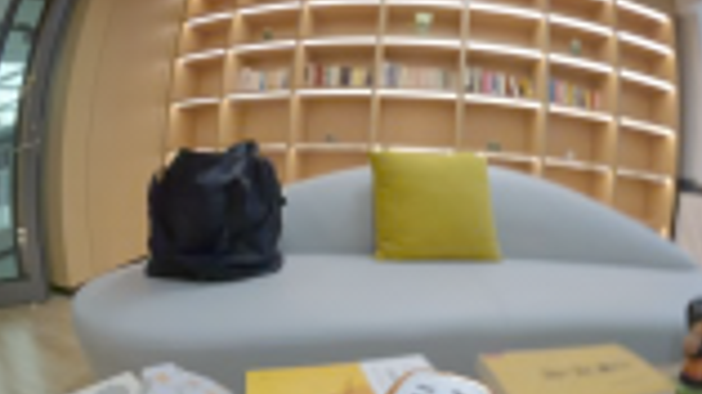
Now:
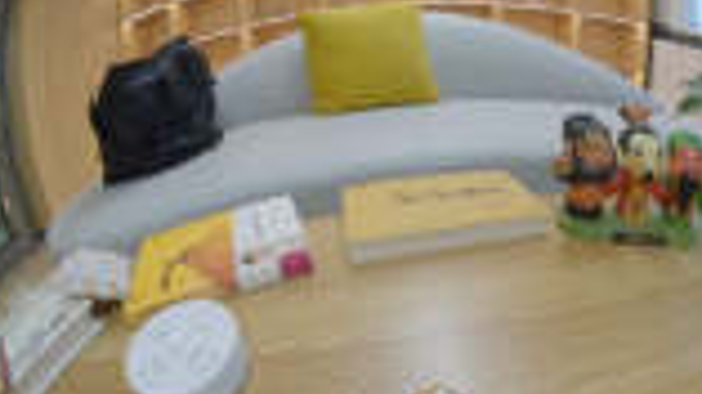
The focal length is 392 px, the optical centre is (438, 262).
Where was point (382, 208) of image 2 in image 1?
[534, 381]
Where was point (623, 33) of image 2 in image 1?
[651, 189]
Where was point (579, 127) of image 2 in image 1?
[701, 311]
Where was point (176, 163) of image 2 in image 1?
[237, 278]
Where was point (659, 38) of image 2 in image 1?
[685, 191]
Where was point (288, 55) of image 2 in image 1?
[354, 190]
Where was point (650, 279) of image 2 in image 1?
out of view
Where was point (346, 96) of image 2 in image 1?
[413, 244]
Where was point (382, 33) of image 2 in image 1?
[452, 185]
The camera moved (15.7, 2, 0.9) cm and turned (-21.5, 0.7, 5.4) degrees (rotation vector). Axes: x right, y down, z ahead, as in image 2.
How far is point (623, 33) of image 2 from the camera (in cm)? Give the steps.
Match in image 1: (651, 189)
Lens distortion: too large to triangulate
Depth by eye ~ 247.1 cm
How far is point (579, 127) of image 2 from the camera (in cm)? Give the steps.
Match in image 1: (701, 311)
Lens distortion: too large to triangulate
Depth by eye ~ 35.9 cm
